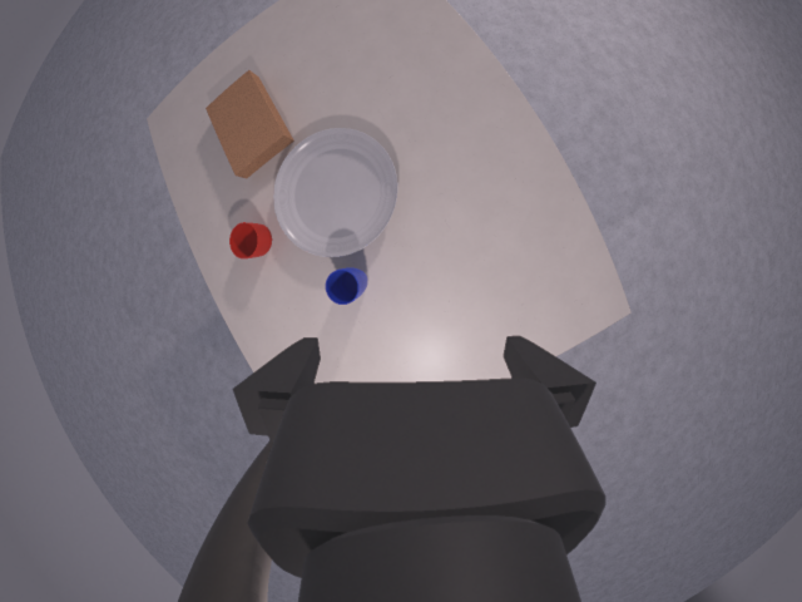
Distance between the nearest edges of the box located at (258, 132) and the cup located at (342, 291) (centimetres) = 26.3
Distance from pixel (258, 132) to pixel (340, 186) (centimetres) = 19.2
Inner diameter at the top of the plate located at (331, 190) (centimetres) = 22.3
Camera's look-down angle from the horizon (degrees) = 77
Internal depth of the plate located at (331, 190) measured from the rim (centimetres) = 2.2
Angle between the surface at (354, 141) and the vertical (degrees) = 59
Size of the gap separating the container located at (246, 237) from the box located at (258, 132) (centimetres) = 9.4
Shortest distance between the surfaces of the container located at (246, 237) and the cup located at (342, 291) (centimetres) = 15.4
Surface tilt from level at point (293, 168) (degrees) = 29
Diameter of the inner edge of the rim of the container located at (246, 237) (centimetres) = 6.3
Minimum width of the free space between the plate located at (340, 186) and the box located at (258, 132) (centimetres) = 2.6
